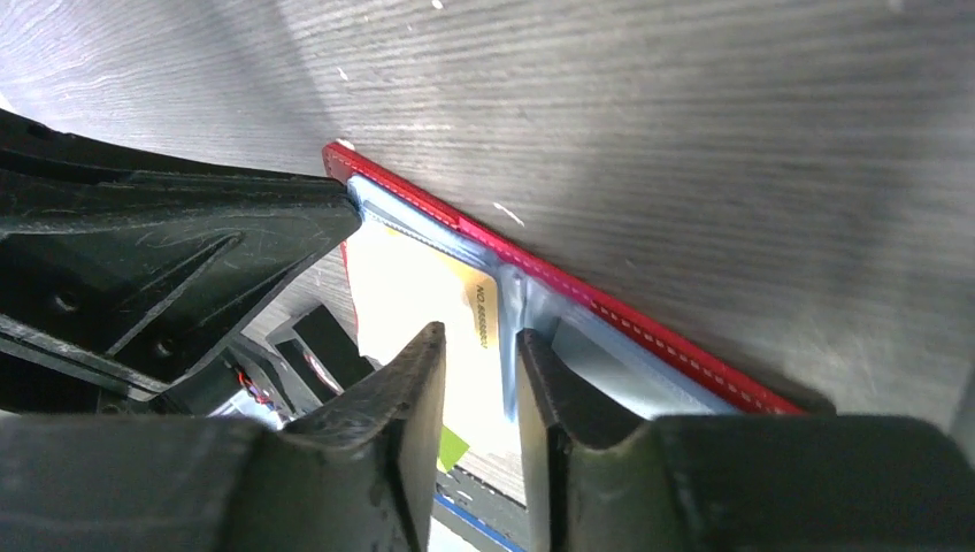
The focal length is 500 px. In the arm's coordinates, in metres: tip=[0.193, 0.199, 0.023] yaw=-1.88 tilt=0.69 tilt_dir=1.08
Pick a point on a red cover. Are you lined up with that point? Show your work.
Red cover: pixel (729, 384)
Going straight down, the gripper lands at: (487, 327)
Gap right in the picture ≈ 0.064 m
Gap up in the picture ≈ 0.022 m (as if seen from straight overhead; perspective puts the point's pixel below the landing spot)
Picture right, in the arm's axes = (cos(yaw), sin(yaw)) = (cos(-1.88), sin(-1.88)) = (-0.304, -0.953)
Picture up, in the arm's axes = (-sin(yaw), cos(yaw)) = (0.953, -0.304)
Move = gap right · picture right + gap up · picture up = 0.064 · (-0.304, -0.953) + 0.022 · (0.953, -0.304) = (0.002, -0.068) m
New position = tip + move = (0.193, 0.199) + (0.002, -0.068) = (0.195, 0.131) m
Length of the move = √(0.002² + (-0.068)²) = 0.068 m
Lined up (within 0.02 m)? 0.068 ≥ 0.02, so no
